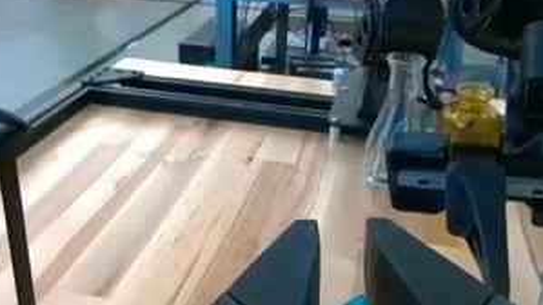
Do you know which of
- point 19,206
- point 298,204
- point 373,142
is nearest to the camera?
point 19,206

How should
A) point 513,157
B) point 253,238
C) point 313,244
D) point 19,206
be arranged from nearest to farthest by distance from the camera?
point 313,244 → point 19,206 → point 513,157 → point 253,238

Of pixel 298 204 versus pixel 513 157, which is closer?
pixel 513 157

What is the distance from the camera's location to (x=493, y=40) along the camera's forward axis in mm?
366

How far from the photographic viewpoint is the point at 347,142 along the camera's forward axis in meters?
0.677

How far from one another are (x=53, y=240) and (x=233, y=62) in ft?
4.782

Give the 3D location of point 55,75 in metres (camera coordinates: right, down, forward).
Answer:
(-1.228, -0.442, 3.393)

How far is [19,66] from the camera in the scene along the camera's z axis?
350.0 cm

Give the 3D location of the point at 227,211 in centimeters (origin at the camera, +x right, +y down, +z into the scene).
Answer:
(-3.9, 5.3, 53.5)

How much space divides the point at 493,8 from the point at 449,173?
12.3 centimetres

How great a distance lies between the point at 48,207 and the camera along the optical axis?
53.1 centimetres

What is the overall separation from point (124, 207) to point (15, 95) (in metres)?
2.861

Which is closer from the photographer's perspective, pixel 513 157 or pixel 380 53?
pixel 513 157

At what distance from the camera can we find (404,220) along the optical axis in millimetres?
528

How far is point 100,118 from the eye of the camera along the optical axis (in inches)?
27.98

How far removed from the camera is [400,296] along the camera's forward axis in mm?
80

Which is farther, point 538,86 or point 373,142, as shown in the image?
point 373,142

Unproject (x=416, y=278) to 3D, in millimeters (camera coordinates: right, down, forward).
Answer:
(20, 17, 78)

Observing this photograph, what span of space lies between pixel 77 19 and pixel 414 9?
4212 millimetres

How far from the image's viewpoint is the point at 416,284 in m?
0.077

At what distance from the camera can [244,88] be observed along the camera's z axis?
780 millimetres

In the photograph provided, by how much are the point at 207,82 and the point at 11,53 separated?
331.0 cm

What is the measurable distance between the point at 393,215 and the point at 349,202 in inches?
1.71
